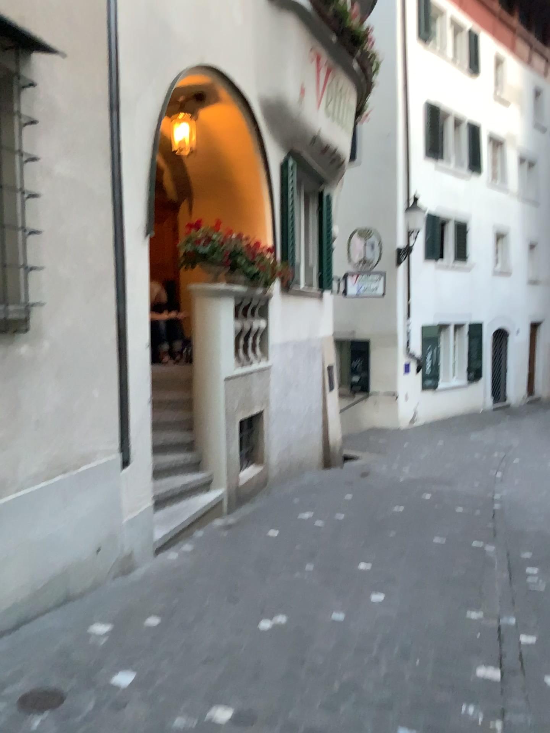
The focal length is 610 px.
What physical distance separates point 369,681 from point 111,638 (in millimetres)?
1304

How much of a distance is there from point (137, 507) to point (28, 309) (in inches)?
69.9

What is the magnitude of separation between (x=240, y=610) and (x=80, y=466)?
4.25 ft

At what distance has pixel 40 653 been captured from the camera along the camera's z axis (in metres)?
2.93

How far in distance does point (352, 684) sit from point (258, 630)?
73 cm

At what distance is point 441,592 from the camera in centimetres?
409

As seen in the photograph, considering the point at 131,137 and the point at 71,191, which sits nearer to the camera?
the point at 71,191

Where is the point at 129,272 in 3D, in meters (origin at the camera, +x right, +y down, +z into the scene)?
(-0.99, -0.59, 4.19)

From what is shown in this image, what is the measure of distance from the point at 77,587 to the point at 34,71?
294 centimetres

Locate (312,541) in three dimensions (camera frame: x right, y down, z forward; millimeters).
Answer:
(308, 1466, 4898)

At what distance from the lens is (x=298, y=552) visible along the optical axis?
15.3 ft

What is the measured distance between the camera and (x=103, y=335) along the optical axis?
3.93 meters

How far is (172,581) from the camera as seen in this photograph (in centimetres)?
407

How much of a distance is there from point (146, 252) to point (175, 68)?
1.46 metres

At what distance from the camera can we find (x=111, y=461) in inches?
160

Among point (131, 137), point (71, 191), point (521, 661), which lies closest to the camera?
point (521, 661)

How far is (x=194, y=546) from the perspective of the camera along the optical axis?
4.78m

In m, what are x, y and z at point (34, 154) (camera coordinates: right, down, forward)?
(-1.29, -1.10, 3.28)

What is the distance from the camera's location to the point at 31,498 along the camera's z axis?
10.7 feet

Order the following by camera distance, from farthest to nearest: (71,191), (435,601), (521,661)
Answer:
(435,601) → (71,191) → (521,661)

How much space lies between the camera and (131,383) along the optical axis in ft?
14.0
